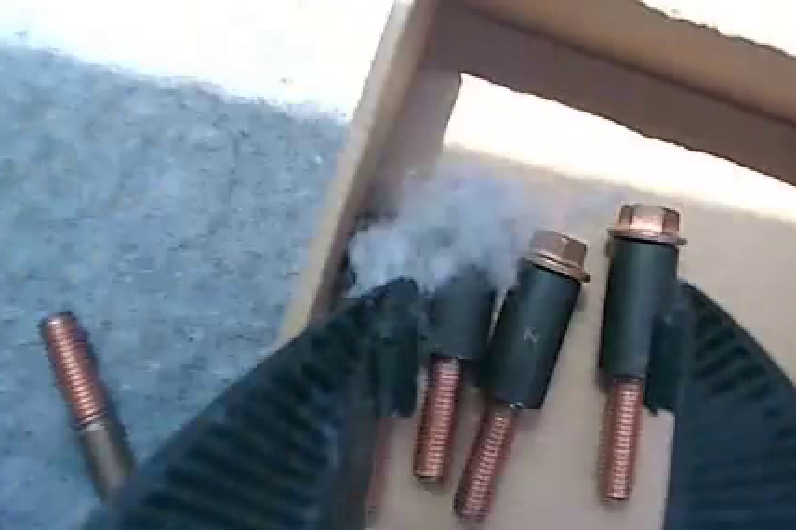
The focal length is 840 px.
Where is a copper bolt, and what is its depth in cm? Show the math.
Pixel: (495, 436)
Endpoints: (466, 521), (505, 403)
Apparent size = sqrt((505 - 466)^2 + (521 - 403)^2) = 124 px
Physical size ≈ 3.2 cm
Depth = focal length * physical size / apparent size = 840 * 3.2 / 124 = 21.7 cm
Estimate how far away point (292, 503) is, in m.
0.085
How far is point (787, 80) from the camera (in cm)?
21.1
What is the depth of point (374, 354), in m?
0.115
